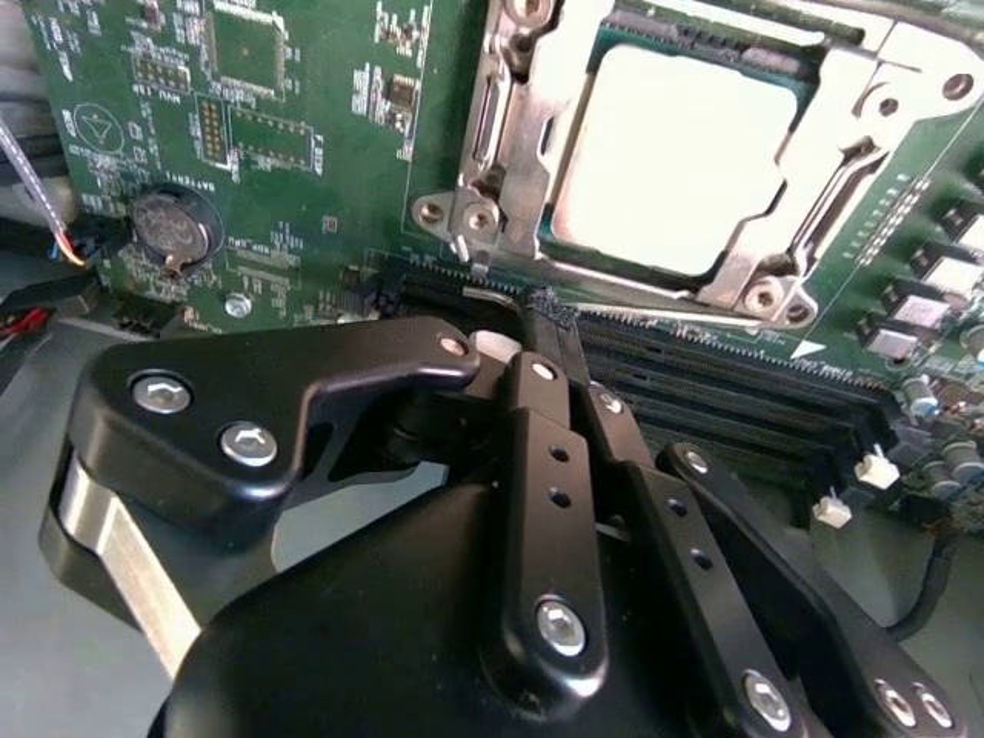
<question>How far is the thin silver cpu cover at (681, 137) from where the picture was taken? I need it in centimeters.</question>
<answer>12.0 cm</answer>
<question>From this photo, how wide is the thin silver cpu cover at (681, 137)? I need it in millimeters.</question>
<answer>43 mm</answer>
